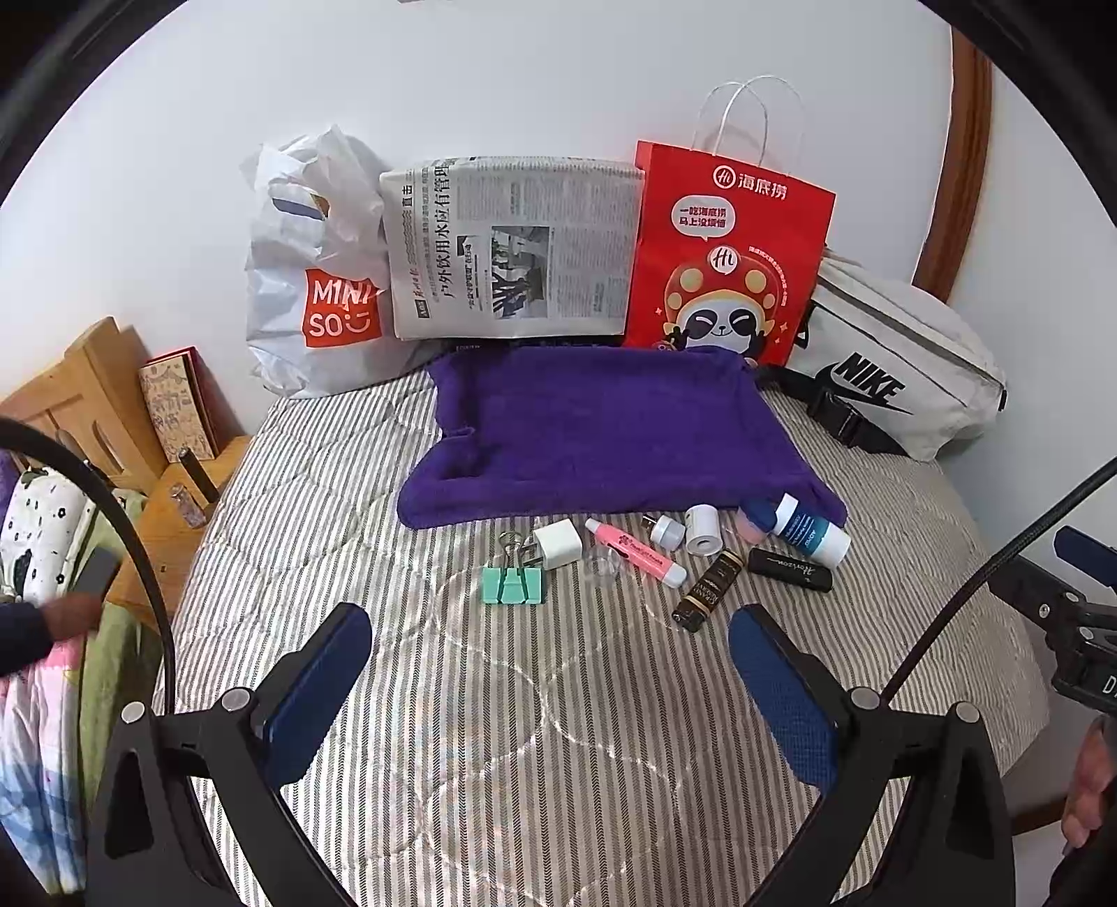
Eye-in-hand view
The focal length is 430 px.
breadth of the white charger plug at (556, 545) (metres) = 0.03
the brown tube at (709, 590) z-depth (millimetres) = 296
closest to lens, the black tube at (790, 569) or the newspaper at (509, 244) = black tube
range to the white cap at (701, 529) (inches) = 12
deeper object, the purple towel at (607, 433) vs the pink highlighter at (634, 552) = purple towel
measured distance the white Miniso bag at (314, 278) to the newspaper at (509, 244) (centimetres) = 21
